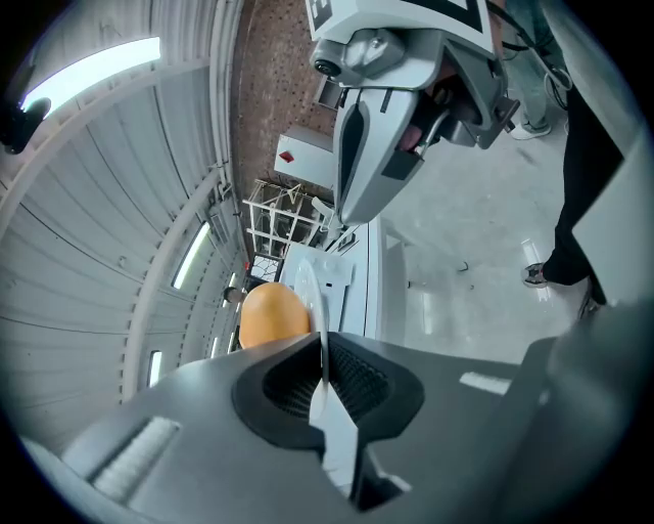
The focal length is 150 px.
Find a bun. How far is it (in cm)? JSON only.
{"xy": [273, 316], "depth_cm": 12.0}
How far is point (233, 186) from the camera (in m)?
2.724
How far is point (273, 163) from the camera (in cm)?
225.6
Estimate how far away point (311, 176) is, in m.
1.903
